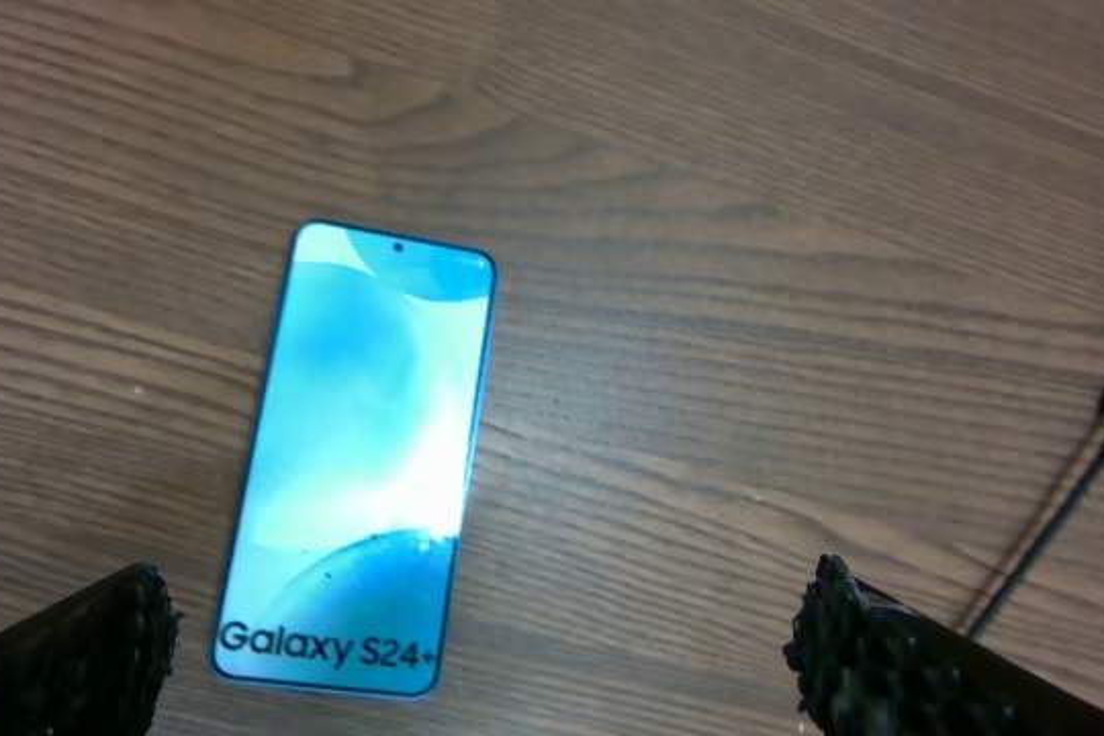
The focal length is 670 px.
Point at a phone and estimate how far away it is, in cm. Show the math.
Position in the image: (334, 606)
Endpoints: (320, 688), (395, 236)
Size in the image = √((395 - 320)² + (688 - 236)²) = 458 px
Actual size ≈ 15.6 cm
Distance = focal length · actual size / size in the image = 670 · 15.6 / 458 = 22.8 cm
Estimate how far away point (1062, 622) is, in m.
0.280
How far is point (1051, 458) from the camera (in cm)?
29.2
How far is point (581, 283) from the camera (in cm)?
26.3
